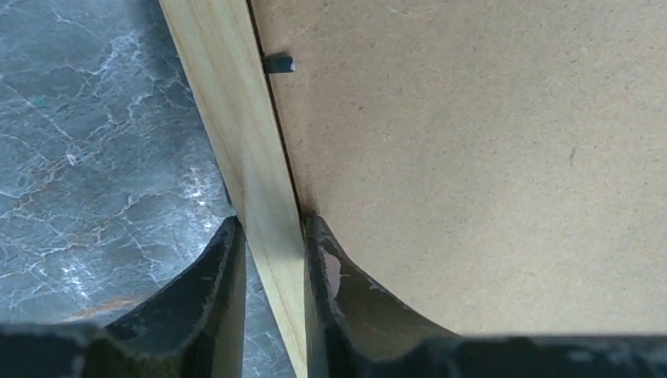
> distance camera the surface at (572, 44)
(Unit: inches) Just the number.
4.9
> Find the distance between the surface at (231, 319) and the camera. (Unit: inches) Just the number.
3.1
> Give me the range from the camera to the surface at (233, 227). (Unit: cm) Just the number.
12.8
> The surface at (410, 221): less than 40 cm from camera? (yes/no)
Yes
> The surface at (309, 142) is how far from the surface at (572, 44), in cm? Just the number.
6.6
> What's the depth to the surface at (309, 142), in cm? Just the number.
13.4
